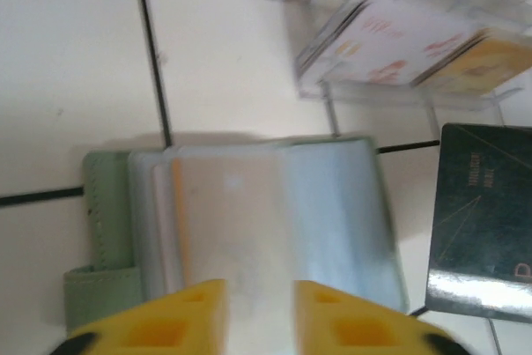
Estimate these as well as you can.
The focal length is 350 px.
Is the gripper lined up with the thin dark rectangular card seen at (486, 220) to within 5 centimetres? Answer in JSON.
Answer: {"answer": false}
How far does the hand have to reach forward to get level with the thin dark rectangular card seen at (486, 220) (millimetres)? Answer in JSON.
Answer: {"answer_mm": 57}
